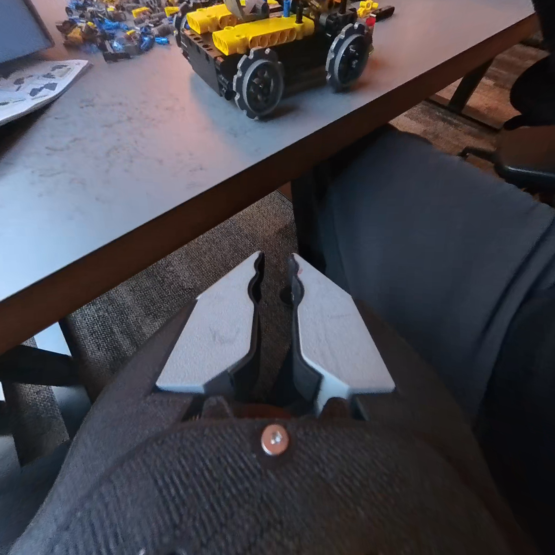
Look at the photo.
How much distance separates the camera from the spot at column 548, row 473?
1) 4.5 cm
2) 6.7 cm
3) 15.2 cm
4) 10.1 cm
4)

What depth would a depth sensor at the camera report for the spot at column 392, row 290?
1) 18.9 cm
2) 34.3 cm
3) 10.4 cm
1)

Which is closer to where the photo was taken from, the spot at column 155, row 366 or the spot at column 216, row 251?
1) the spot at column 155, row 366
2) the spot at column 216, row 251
1)

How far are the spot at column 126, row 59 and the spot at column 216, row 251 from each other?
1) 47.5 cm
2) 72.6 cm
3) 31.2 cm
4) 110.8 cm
2)

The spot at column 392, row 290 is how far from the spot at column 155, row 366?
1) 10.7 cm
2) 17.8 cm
2)

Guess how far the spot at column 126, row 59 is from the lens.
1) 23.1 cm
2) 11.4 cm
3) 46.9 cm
1)

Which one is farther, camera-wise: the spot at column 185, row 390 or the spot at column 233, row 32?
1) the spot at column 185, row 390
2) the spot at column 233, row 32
2)

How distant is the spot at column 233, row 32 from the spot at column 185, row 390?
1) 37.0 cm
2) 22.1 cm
2)

